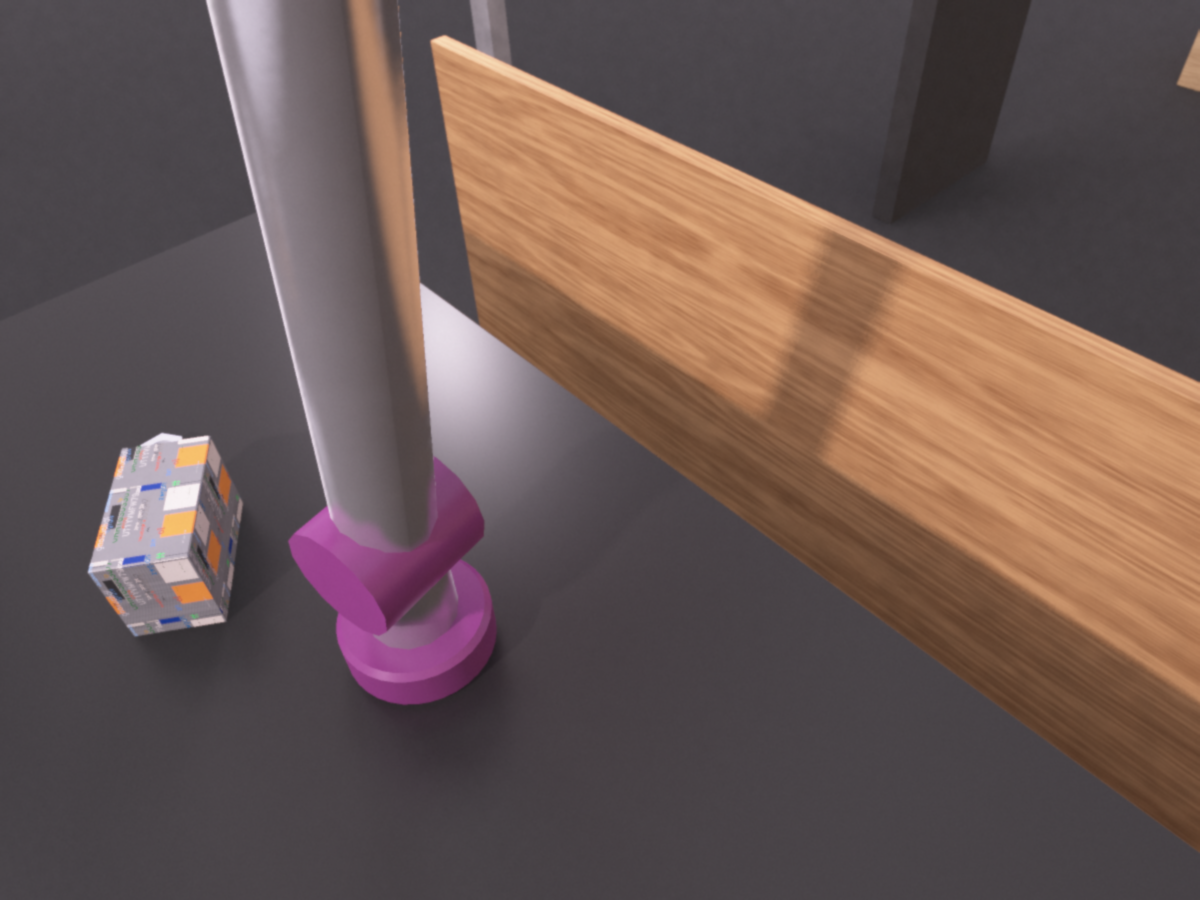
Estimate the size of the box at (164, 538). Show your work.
Physical size ~ 13.4 cm
Opposite edges: (152, 632), (178, 441)
Size in the image = sqrt((178 - 152)**2 + (632 - 441)**2) = 193 px
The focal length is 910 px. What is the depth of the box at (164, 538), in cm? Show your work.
Distance = focal length * physical size / size in the image = 910 * 13.4 / 193 = 63.2 cm
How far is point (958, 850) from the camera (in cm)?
50.8
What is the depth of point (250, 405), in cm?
79.4
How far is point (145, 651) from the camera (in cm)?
62.2
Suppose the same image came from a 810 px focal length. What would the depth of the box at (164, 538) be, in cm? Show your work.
Distance = focal length * physical size / size in the image = 810 * 13.4 / 193 = 56.2 cm
